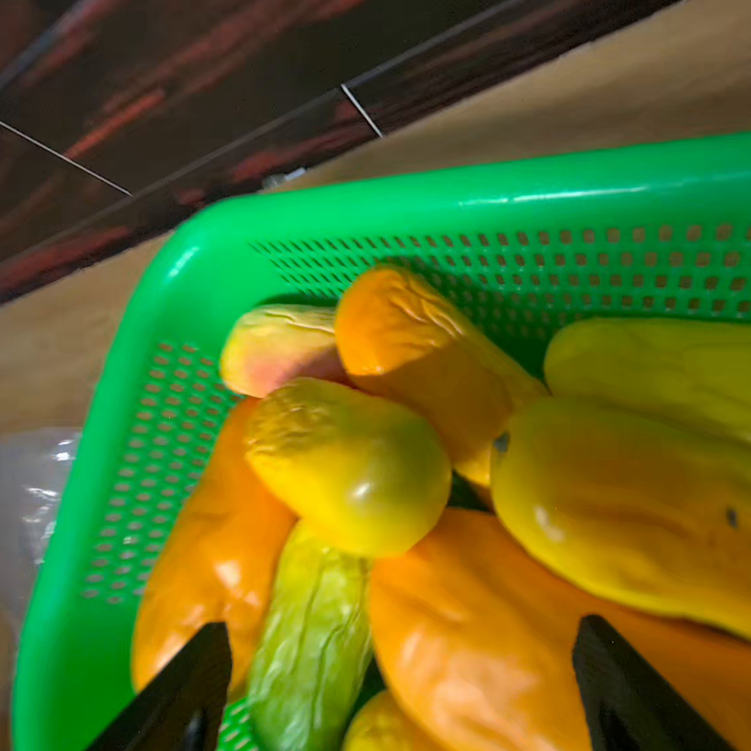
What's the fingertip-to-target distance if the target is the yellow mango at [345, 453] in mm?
62

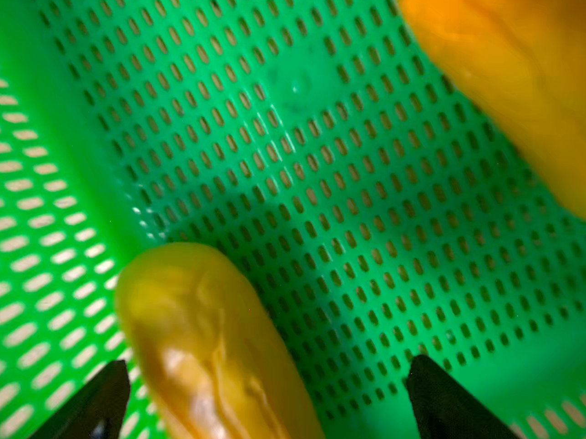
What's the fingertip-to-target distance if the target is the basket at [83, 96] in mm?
132

